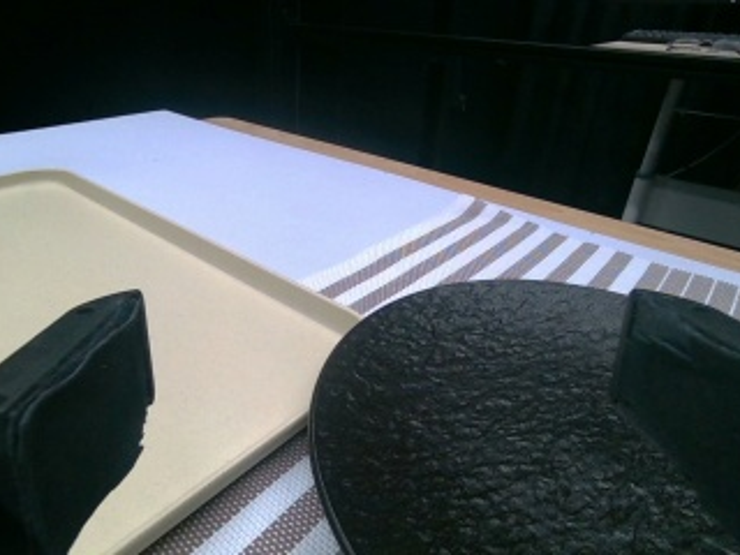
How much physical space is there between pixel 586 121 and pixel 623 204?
31.2 cm

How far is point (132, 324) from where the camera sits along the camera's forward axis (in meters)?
0.078

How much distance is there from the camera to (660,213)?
1.574 meters

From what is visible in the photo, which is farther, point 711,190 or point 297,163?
point 711,190

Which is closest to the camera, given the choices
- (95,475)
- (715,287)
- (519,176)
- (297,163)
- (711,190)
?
(95,475)

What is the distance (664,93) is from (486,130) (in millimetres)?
559

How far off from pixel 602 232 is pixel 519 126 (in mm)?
1558

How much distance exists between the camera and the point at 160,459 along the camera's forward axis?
18.1 cm

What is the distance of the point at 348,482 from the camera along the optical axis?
15.6 centimetres

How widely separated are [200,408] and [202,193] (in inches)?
10.35

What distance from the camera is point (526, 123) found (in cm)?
185.3

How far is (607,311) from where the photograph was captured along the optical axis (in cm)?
26.1

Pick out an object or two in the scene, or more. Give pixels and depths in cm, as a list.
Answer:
- plate [491, 417]: 20.3 cm

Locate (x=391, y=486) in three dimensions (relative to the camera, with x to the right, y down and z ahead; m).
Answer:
(0.007, 0.067, 0.161)

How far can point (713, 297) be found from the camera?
0.322m

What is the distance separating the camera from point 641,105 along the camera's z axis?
162.1cm

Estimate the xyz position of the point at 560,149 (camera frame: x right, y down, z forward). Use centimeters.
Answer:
(66.7, -45.1, 181.2)

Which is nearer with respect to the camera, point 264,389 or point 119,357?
point 119,357
